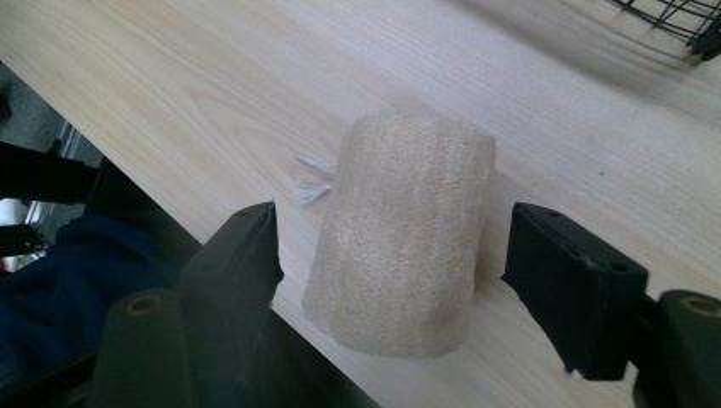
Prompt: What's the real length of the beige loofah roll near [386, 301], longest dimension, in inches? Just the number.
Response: 3.1

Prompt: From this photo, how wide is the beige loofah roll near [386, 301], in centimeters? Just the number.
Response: 5.4

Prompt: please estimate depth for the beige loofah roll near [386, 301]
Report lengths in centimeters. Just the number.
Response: 11.8

